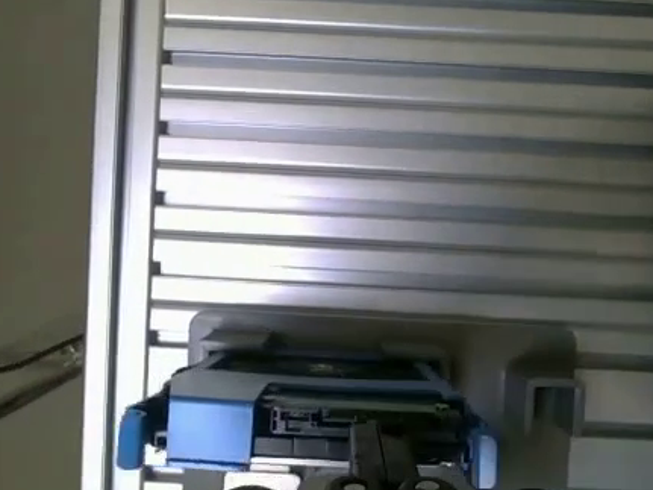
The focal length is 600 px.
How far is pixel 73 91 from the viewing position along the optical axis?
46.39 inches

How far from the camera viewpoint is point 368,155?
1.133ft

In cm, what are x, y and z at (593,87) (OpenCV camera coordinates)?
(15.2, -9.0, 34.3)

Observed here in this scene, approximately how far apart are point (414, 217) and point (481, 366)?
93mm

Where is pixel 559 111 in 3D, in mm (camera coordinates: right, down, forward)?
(133, -76, 343)

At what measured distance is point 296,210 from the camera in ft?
1.135

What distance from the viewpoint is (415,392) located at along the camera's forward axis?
0.217m

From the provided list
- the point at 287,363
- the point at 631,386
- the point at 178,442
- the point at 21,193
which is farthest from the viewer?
the point at 21,193

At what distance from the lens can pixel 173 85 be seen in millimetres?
351

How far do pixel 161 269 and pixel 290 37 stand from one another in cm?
15.3

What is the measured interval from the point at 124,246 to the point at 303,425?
206 mm

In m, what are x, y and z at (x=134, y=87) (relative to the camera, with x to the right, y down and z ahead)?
(-0.113, -0.093, 0.357)

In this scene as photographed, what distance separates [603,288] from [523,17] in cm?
16.2

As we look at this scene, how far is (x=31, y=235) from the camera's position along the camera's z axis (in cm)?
116.9

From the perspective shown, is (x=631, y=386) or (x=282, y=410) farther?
(x=631, y=386)

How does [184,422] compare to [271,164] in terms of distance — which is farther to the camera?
[271,164]

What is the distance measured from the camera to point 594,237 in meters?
0.342

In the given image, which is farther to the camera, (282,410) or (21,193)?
(21,193)

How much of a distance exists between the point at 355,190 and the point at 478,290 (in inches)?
3.56

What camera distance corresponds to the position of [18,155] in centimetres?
117.8

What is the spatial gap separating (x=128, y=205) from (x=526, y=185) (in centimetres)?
23.1

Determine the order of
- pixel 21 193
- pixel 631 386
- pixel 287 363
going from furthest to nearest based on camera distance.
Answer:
pixel 21 193
pixel 631 386
pixel 287 363

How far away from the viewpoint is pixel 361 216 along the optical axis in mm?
344
